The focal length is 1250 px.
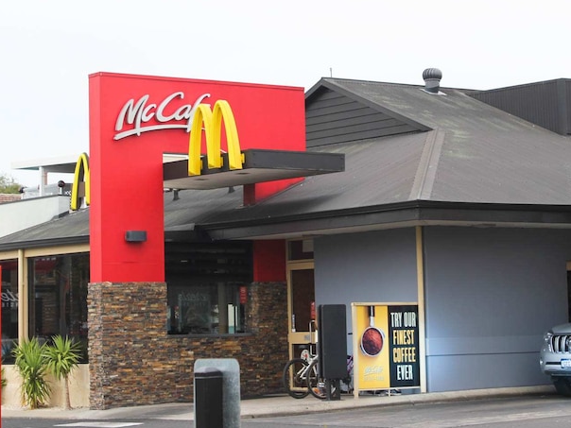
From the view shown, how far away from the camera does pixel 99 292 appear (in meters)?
22.5

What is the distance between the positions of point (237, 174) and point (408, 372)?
4.75 meters

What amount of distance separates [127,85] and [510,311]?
26.7ft

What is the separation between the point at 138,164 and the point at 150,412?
460 cm

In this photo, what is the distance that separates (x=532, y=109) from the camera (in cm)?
2896

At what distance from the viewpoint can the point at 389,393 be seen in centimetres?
2158

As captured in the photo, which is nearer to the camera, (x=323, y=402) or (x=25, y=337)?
(x=323, y=402)

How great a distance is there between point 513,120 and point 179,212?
8.06 m

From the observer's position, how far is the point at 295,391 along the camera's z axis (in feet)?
76.1

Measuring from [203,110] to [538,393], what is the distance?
7873 mm

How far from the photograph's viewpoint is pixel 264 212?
23.7 m

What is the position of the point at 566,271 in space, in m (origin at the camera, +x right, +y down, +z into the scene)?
(5.28, 1.08, 23.49)

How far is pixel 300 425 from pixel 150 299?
597 cm

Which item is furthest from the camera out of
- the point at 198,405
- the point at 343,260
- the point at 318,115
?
the point at 318,115

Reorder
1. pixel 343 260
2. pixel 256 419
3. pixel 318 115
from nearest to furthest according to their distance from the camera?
pixel 256 419, pixel 343 260, pixel 318 115

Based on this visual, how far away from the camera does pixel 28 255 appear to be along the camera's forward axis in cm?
2604

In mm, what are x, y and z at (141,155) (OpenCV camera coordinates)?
(-2676, -1088, 23096)

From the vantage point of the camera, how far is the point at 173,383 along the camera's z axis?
23163mm

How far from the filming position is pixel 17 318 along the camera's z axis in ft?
86.7

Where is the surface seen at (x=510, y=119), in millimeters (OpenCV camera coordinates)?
(5191, -2177, 28810)

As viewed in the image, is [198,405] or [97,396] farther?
[97,396]

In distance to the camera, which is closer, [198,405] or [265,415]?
[198,405]

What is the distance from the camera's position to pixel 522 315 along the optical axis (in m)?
22.7
